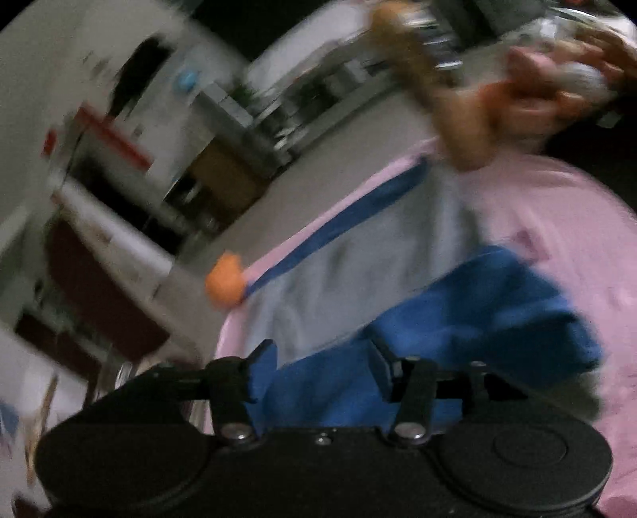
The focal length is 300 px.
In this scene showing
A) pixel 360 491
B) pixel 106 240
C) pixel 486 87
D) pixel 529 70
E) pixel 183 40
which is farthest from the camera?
pixel 106 240

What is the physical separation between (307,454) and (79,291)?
865mm

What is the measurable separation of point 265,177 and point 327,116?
71.7cm

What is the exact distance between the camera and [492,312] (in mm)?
234

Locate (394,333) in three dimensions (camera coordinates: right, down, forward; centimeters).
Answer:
(6.9, 5.8, 28.4)

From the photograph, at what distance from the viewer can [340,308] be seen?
0.41m

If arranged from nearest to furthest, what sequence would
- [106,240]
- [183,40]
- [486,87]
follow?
[486,87] < [183,40] < [106,240]

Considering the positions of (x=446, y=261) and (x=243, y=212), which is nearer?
(x=446, y=261)

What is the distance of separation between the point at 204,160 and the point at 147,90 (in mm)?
815

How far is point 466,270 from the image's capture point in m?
0.27

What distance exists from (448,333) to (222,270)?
0.48m

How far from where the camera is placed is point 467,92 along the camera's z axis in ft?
1.01

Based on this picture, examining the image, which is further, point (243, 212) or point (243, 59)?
point (243, 212)

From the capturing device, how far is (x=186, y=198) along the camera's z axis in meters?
2.31

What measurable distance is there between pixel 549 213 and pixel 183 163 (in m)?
2.78

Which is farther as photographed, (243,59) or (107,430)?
(243,59)

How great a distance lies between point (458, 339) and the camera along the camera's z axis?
9.81 inches

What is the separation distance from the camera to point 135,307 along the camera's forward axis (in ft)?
1.90

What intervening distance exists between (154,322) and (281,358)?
37.0 centimetres

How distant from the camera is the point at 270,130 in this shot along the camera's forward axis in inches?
84.26

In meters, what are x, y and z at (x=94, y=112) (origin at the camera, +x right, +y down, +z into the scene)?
(-2.181, -1.544, 1.843)

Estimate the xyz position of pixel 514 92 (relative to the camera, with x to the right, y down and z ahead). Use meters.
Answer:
(0.267, -0.257, 0.295)

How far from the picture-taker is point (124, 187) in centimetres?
337.2
